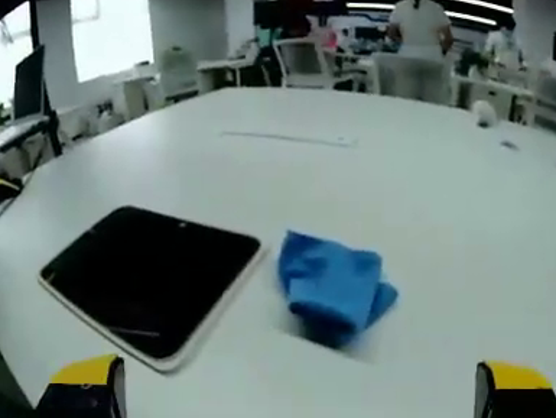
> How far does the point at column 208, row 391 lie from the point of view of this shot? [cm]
About 17.4 cm from the camera.
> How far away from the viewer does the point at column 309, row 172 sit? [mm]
458 mm from the camera.
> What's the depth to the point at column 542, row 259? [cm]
About 25.3 cm from the camera.
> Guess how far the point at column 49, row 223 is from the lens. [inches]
Depth: 14.9 in.
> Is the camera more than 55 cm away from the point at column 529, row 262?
no
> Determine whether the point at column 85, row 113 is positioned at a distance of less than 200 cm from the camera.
no
